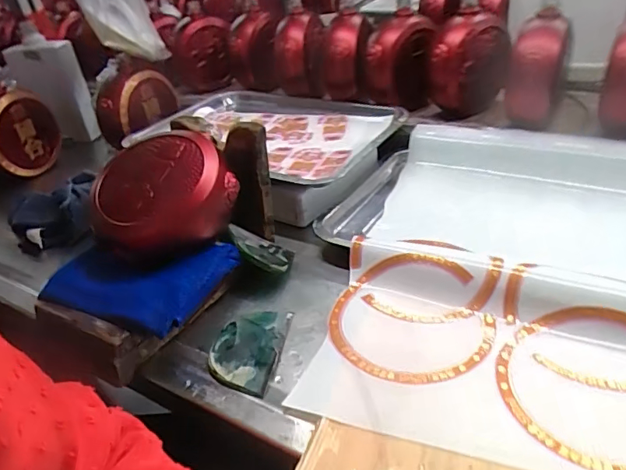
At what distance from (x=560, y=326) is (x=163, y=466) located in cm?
31.5

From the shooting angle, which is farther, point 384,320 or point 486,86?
point 486,86

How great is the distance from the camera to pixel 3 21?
4.206ft

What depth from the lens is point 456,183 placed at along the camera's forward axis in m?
0.635

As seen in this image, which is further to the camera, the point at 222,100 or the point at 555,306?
the point at 222,100

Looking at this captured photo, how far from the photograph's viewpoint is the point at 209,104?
0.813 metres

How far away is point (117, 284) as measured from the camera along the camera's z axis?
1.472ft

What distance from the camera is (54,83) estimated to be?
86.5 centimetres

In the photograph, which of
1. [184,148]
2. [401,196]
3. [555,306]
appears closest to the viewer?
[555,306]

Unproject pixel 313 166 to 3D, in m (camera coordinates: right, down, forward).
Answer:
(0.000, -0.083, 0.607)

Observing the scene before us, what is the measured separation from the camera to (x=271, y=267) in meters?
0.488

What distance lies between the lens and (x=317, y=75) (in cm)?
77.9

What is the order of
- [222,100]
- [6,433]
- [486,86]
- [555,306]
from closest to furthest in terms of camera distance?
[6,433]
[555,306]
[486,86]
[222,100]

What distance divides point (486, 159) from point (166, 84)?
503 millimetres

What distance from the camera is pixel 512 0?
0.748 meters

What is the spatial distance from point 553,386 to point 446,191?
0.983ft

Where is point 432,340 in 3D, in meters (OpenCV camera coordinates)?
(0.103, 0.091, 0.429)

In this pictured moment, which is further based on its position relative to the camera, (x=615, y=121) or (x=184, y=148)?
(x=615, y=121)

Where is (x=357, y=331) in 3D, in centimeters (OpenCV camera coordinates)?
(4.0, 8.7, 44.7)

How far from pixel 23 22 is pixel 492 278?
87.4 cm

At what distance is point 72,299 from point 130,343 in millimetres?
78

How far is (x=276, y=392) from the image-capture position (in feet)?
1.265

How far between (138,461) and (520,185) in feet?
1.723
